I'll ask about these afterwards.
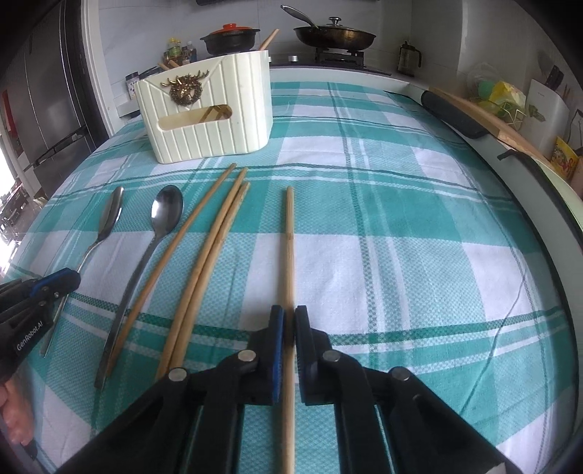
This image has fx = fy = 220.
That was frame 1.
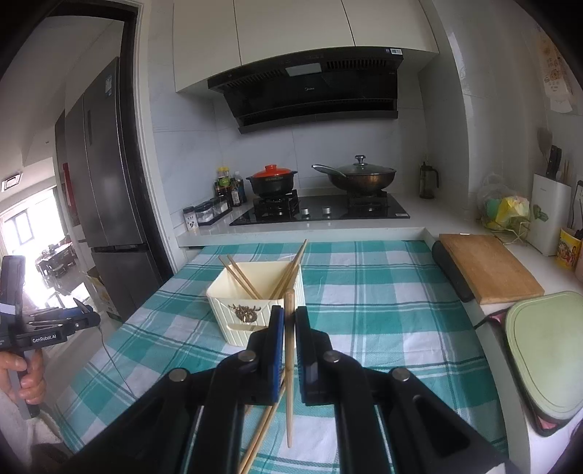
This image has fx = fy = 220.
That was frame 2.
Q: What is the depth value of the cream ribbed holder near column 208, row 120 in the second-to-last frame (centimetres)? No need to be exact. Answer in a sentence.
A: The cream ribbed holder near column 208, row 120 in the second-to-last frame lies at roughly 21 cm from the camera.
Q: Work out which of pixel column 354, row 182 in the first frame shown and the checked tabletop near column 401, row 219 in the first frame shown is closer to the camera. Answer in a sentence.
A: In the depth comparison of pixel column 354, row 182 in the first frame shown and the checked tabletop near column 401, row 219 in the first frame shown, the closer one is the checked tabletop near column 401, row 219 in the first frame shown.
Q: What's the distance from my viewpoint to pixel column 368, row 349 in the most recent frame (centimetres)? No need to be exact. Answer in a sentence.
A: The estimated depth of pixel column 368, row 349 in the most recent frame from the camera is 36 cm.
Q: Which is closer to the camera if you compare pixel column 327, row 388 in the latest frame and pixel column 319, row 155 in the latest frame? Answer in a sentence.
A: Out of pixel column 327, row 388 in the latest frame and pixel column 319, row 155 in the latest frame, closest to the camera is pixel column 327, row 388 in the latest frame.
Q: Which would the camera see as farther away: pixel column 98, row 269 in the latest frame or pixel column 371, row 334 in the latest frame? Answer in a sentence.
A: Depth comparison of pixel column 98, row 269 in the latest frame and pixel column 371, row 334 in the latest frame: the farther is pixel column 98, row 269 in the latest frame.
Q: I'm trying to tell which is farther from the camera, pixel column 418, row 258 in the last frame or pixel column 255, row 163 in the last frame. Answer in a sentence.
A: Out of pixel column 418, row 258 in the last frame and pixel column 255, row 163 in the last frame, the one further from the camera is pixel column 255, row 163 in the last frame.
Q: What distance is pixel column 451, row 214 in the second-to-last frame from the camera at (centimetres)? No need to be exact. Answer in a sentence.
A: The picture puts pixel column 451, row 214 in the second-to-last frame at a depth of 18 cm.
